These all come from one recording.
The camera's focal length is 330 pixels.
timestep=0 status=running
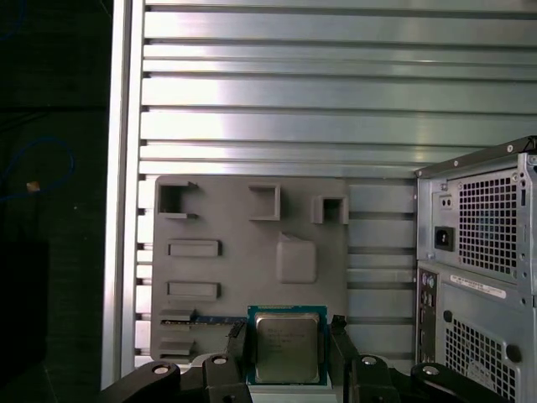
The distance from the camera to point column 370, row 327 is 37.9 centimeters.
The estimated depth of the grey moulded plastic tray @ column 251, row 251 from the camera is 37.3 centimeters.
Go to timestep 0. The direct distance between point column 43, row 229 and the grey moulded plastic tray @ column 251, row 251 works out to 119.1 centimeters.
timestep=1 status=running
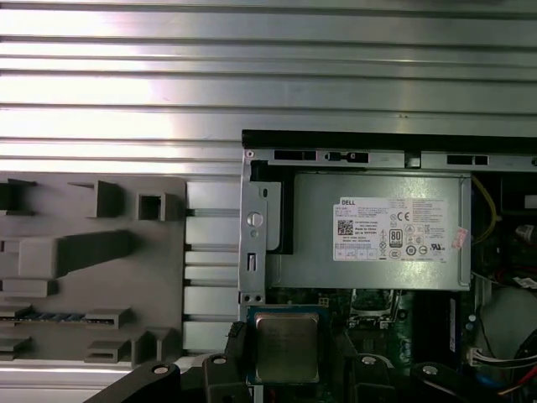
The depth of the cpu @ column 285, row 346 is 15.2 centimeters.
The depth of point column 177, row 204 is 37.2 centimeters.
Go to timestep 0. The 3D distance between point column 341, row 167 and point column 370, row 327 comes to 18.7 centimeters.
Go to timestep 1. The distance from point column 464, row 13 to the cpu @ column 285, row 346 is 43.5 centimeters.
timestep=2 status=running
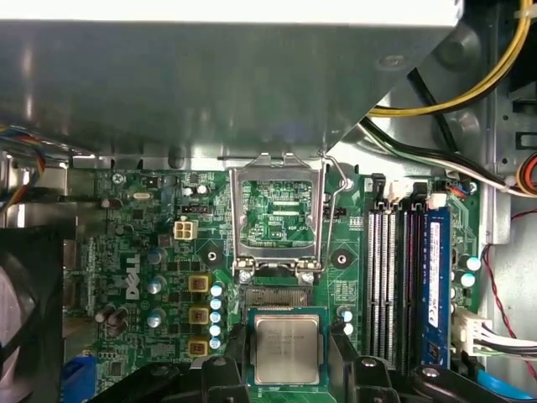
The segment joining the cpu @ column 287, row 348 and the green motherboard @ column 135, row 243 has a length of 10.5 centimeters.
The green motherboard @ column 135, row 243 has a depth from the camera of 19.3 centimeters.
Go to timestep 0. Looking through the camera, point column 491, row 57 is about 38.5 centimeters away.
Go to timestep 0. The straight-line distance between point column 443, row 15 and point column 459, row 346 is 36.1 centimeters.
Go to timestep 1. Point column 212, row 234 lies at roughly 38.1 centimeters from the camera.
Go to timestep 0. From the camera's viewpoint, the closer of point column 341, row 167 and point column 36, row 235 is point column 341, row 167.
